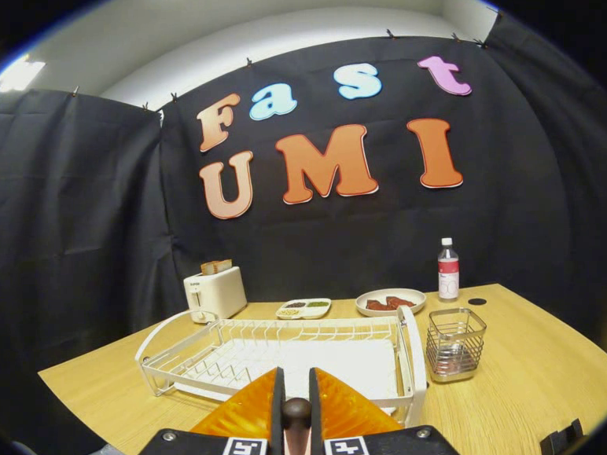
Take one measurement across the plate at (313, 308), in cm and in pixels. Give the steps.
Actual span ≈ 14.4 cm
Edges: (278, 309), (328, 308)
Span in pixels = √((328 - 278)² + (309 - 308)²) = 50 px
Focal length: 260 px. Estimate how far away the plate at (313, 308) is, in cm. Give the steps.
Distance = focal length · actual span / span in pixels = 260 · 14.4 / 50 = 74.9 cm
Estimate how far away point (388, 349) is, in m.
0.415
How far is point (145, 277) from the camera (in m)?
0.979
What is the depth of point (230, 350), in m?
0.495
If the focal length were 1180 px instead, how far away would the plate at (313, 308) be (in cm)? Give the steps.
Distance = focal length · actual span / span in pixels = 1180 · 14.4 / 50 = 339.8 cm
